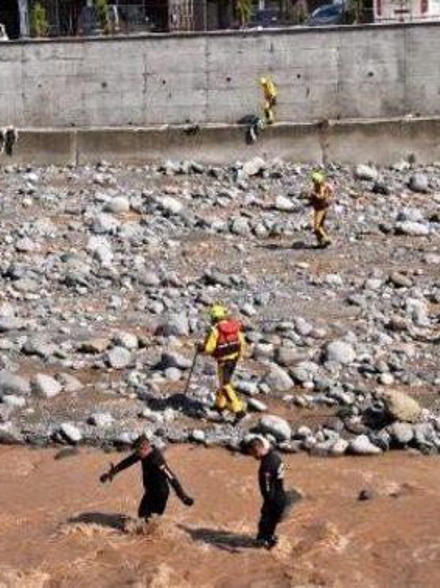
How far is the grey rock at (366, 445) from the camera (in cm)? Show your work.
Edge pixels: (347, 449), (381, 449)
True span ≈ 39.3 cm
Span in the image = 381 − 347 = 34 px
Focal length ≈ 1060 px
Distance from the camera = focal length × true span ÷ span in the image = 1060 × 39.3 ÷ 34 = 1225.2 cm
